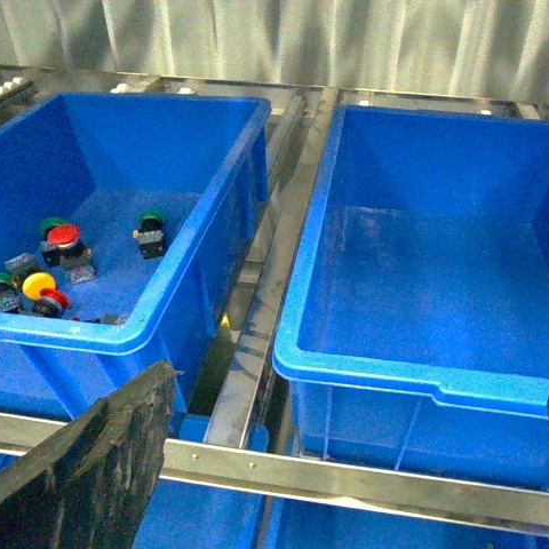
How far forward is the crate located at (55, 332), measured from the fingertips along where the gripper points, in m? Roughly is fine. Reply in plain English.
The axial distance from the jaws to the crate located at (55, 332) is 0.20 m.
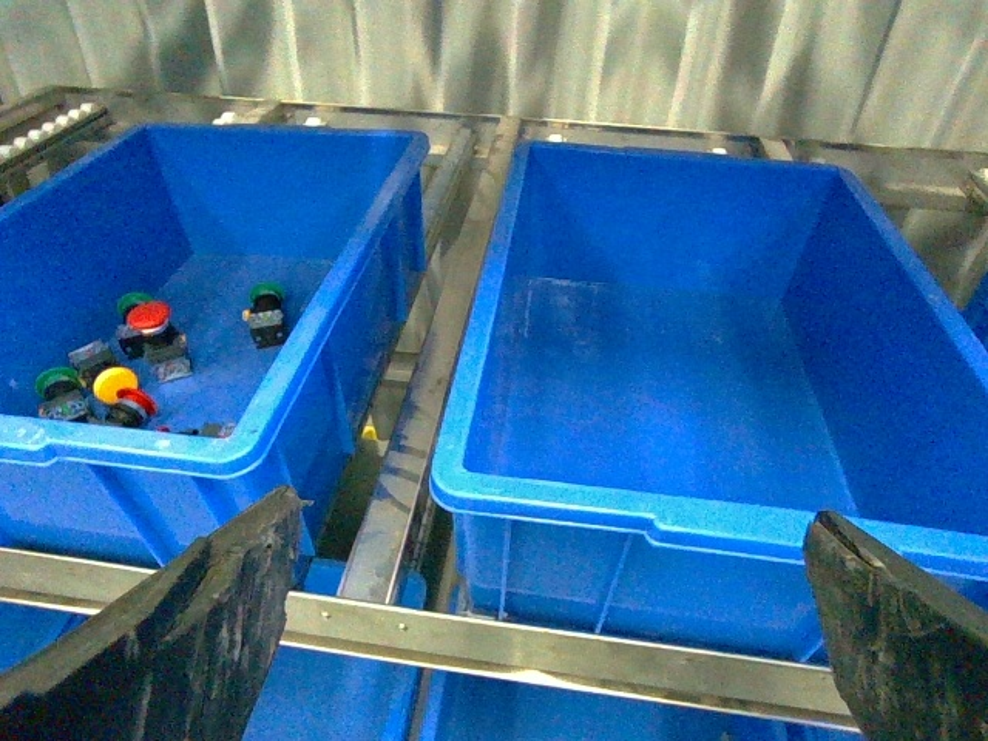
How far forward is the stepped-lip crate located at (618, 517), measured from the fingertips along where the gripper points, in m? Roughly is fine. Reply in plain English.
The axial distance from the jaws to the stepped-lip crate located at (618, 517) is 0.16 m.
